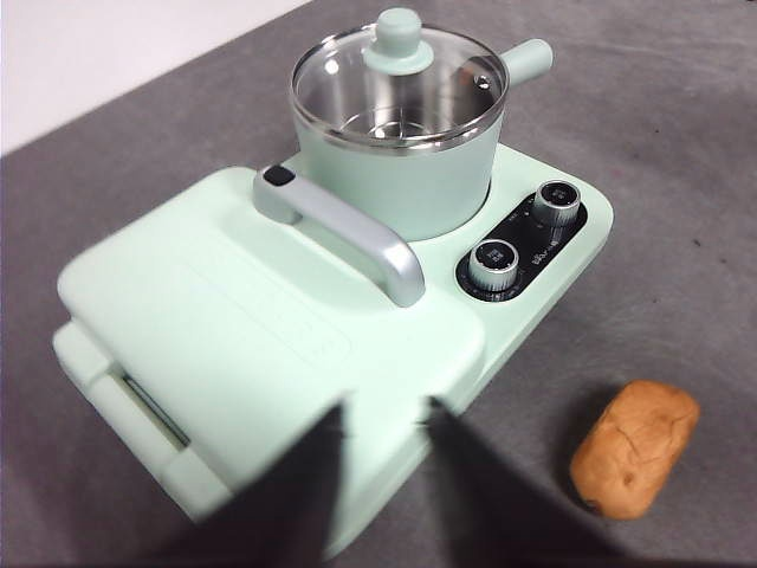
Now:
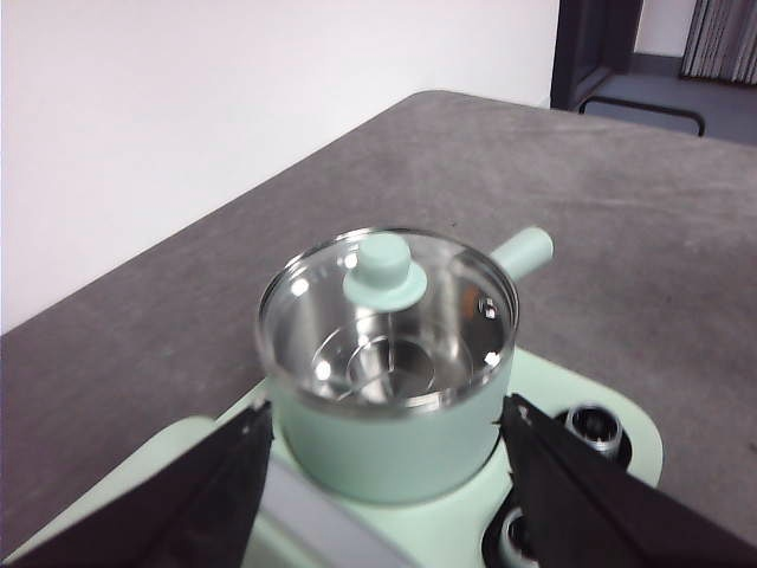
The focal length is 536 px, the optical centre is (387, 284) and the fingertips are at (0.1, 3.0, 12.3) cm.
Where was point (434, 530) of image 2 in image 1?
[424, 257]
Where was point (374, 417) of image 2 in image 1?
[383, 150]
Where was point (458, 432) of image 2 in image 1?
[449, 180]
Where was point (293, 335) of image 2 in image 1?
[324, 105]
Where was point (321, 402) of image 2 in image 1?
[344, 140]
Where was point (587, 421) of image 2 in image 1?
[553, 192]
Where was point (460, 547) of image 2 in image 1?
[440, 268]
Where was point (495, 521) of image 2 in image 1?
[468, 253]
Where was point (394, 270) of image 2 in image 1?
[406, 37]
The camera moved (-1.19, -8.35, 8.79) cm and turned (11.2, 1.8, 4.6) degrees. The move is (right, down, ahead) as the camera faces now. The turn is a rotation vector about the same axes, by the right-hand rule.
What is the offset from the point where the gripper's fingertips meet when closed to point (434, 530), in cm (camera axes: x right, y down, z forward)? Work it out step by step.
In image 1: (424, 257)
Lens distortion: small
Corrected for the turn = (424, 257) rotated by (-11.2, -1.8, -4.6) degrees = (409, 360)
Shift in y = 360 - 530 = -170 px
Pixels from centre = 360 - 284 = 76 px
Depth = (focal length * move down - pixels from centre * move ahead) / shift = (536 * (-8.35) - 76 * 8.79) / (-170) = (-4475.6 - 668.04) / (-170) = -5143.64 / (-170) = 30.3 cm
Right of the camera = (x - centre x) * depth / focal length = (434 - 387) * 30.3 / 536 = 2.7 cm
Down from the camera = (y - centre y) * depth / focal length = (530 - 284) * 30.3 / 536 = 13.9 cm
From the fingertips = (right, down, depth) - fingertips = (2.7, 13.9, 30.3) - (0.1, 3.0, 12.3) = (2.6, 10.9, 18.0) cm
Between the fingers? no
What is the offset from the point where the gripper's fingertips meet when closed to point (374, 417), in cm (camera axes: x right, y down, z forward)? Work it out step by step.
In image 1: (383, 150)
Lens distortion: small
Corrected for the turn = (383, 150) rotated by (-11.2, -1.8, -4.6) degrees = (360, 259)
Shift in y = 259 - 417 = -158 px
Pixels from centre = 259 - 284 = -25 px
Depth = (focal length * move down - pixels from centre * move ahead) / shift = (536 * (-8.35) - (-25) * 8.79) / (-158) = (-4475.6 - (-219.75)) / (-158) = -4255.85 / (-158) = 26.9 cm
Right of the camera = (x - centre x) * depth / focal length = (374 - 387) * 26.9 / 536 = -0.7 cm
Down from the camera = (y - centre y) * depth / focal length = (417 - 284) * 26.9 / 536 = 6.7 cm
From the fingertips = (right, down, depth) - fingertips = (-0.7, 6.7, 26.9) - (0.1, 3.0, 12.3) = (-0.8, 3.7, 14.6) cm
Between the fingers? no
